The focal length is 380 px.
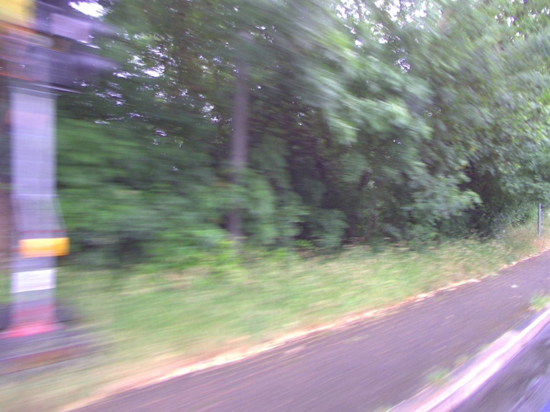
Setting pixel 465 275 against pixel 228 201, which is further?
pixel 465 275

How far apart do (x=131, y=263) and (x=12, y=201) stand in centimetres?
155

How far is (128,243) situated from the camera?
16.5ft

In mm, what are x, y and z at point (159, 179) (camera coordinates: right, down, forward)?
(-1658, -364, 5422)

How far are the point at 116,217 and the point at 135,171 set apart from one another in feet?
2.92

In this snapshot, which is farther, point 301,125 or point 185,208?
point 301,125

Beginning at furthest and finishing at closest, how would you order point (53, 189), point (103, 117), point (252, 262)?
point (252, 262) > point (103, 117) > point (53, 189)

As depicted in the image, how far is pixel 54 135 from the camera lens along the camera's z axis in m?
3.94

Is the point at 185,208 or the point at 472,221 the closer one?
the point at 185,208

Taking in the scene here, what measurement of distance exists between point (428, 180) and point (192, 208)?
230 inches

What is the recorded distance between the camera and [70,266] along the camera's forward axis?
4.43 m

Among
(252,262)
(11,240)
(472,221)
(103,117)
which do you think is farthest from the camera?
(472,221)

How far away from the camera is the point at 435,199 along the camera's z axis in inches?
297

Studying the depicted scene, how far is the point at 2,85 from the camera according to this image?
445 centimetres

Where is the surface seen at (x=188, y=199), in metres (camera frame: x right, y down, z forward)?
(-1.26, -0.09, 5.49)

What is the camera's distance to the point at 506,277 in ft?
26.2

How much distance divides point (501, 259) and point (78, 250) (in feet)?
29.0

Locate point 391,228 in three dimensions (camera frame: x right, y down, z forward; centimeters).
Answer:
(285, 53, 964)

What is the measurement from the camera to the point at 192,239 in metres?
5.13

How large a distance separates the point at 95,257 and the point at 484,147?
33.2 ft

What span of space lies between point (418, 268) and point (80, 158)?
18.3 feet

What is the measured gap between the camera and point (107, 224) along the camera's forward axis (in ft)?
14.7

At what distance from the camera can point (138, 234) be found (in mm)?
4482
